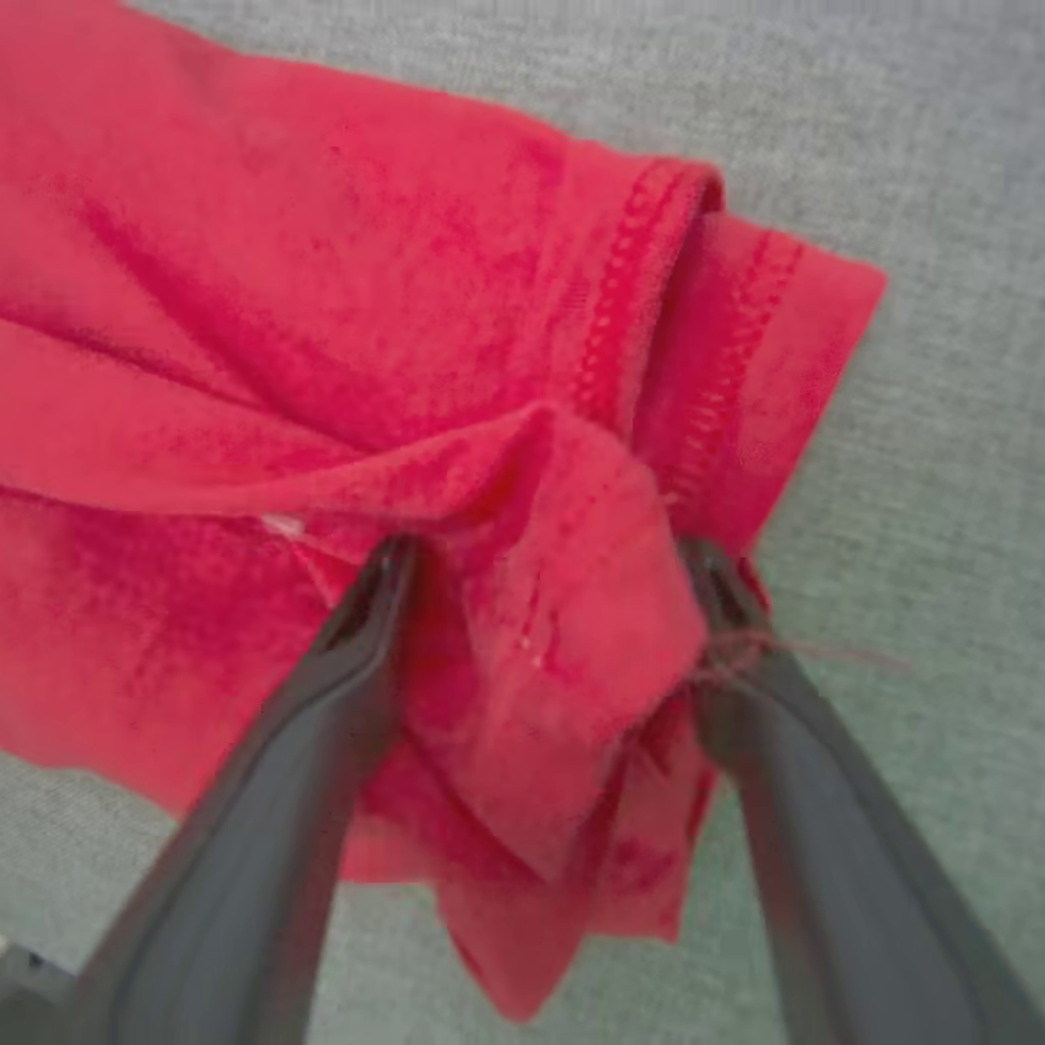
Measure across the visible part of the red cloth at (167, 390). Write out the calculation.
True span ≈ 12.5 cm
Opposite edges: (48, 764), (273, 62)
Span in pixels = √((273 − 48)² + (764 − 62)²) = 737 px
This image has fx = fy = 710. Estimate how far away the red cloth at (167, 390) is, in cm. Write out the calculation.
Distance = focal length × true span ÷ span in pixels = 710 × 12.5 ÷ 737 = 12.0 cm
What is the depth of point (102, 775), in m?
0.125
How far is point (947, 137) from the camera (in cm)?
10.4
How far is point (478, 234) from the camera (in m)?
0.103
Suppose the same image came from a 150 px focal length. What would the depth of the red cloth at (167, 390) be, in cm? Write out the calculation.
Distance = focal length × true span ÷ span in pixels = 150 × 12.5 ÷ 737 = 2.5 cm
